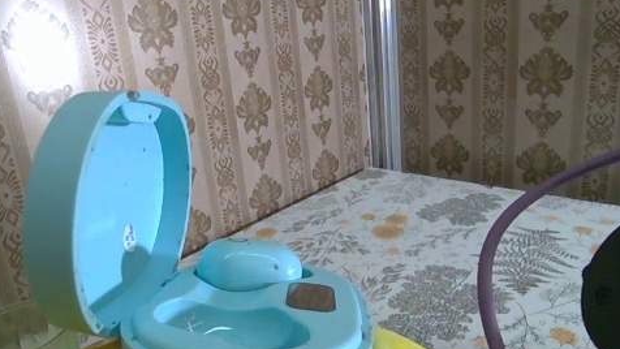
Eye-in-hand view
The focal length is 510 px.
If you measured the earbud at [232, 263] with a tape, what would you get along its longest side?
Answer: 0.8 inches.
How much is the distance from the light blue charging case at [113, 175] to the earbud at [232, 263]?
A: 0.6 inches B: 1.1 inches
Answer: B
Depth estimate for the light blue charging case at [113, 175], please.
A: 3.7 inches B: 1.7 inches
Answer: A
